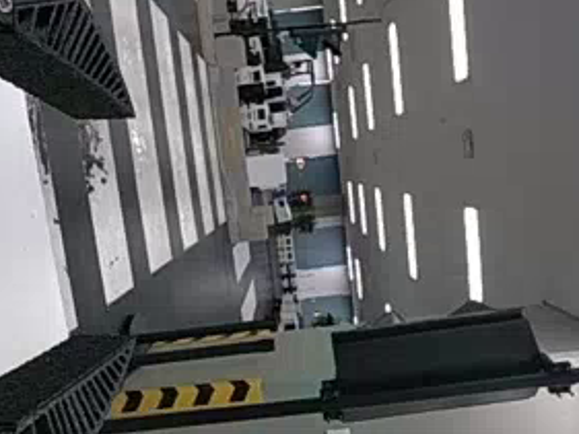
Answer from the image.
Please report the distance between the lens and pixel (256, 93). [meters]
Approximately 9.12 m
Please compare pixel (242, 48) and pixel (437, 33) and say which is nearer to the camera.
Pixel (437, 33)
How much extra depth does pixel (402, 149) have over pixel (444, 428), in meters?
Approximately 4.26 m
Pixel (194, 393) or pixel (509, 340), which one's closer?
Pixel (509, 340)
How distant is pixel (402, 149) from pixel (444, 428), in meters?
Approximately 4.82 m
Pixel (256, 93) is how far from pixel (437, 33), in meters?
Approximately 5.09 m
